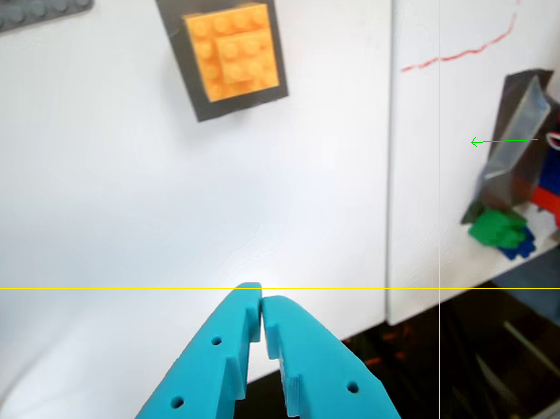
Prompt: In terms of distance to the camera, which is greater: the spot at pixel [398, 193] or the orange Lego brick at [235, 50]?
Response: The spot at pixel [398, 193]

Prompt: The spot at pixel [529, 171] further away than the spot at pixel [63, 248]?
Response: Yes

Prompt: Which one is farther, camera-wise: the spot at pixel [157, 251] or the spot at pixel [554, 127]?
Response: The spot at pixel [554, 127]

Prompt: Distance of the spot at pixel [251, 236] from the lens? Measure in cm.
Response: 20 centimeters

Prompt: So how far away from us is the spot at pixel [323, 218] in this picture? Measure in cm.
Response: 21 centimeters

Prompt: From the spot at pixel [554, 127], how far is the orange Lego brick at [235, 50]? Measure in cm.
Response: 23 centimeters

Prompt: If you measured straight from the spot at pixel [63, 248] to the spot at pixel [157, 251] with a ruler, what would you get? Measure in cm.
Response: 4 centimeters

